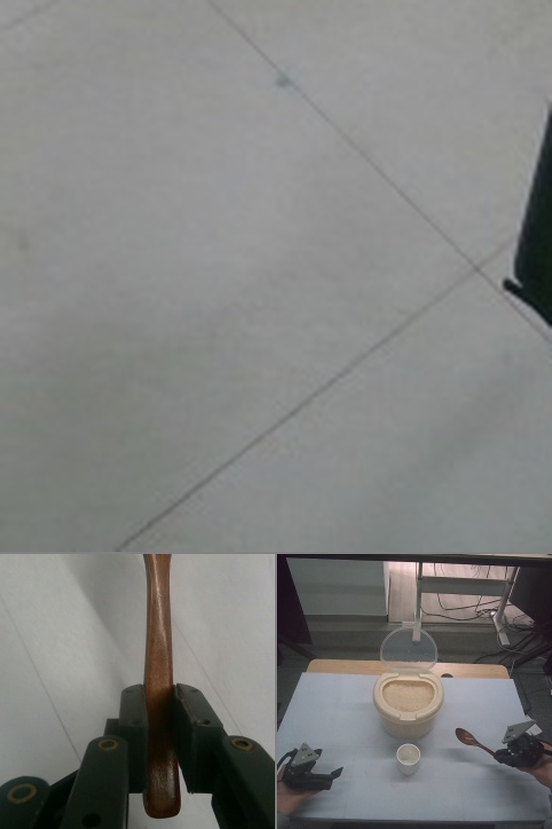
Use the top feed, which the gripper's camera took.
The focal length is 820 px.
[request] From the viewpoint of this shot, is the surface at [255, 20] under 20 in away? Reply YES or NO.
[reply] YES
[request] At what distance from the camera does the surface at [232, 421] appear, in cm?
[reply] about 13 cm
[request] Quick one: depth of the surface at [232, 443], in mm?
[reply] about 129 mm
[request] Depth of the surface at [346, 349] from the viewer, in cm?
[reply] about 14 cm
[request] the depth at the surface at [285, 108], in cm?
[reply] about 16 cm
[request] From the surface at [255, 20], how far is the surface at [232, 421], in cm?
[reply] about 8 cm
